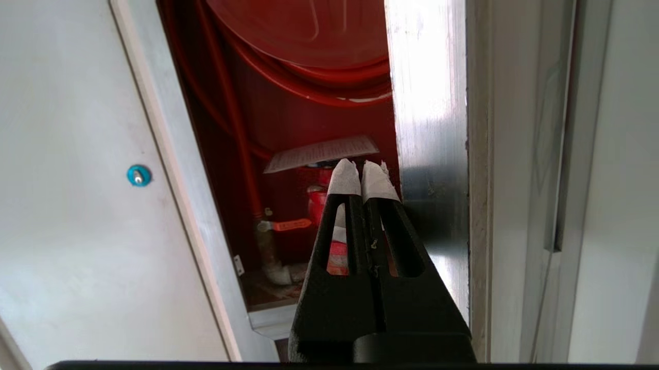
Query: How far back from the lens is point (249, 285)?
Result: 718 mm.
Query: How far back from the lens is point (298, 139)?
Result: 702 mm.
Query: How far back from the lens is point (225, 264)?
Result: 596 mm.
